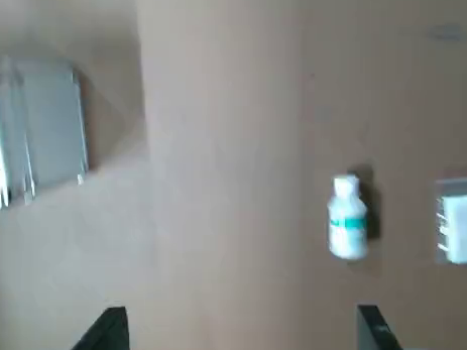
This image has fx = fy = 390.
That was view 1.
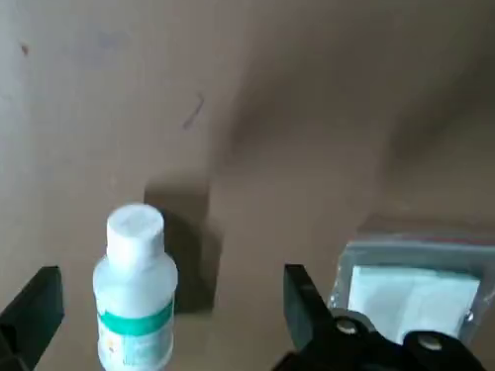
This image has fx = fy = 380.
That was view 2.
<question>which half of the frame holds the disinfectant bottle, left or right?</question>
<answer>Left.</answer>
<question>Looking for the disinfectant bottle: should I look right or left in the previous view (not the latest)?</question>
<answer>Right.</answer>
